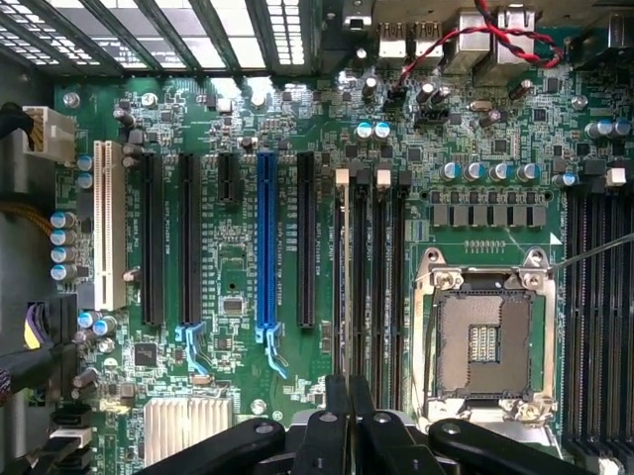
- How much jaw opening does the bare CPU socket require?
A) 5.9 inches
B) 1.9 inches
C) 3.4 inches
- B)
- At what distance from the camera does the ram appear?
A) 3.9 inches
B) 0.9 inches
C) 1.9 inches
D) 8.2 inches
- D)
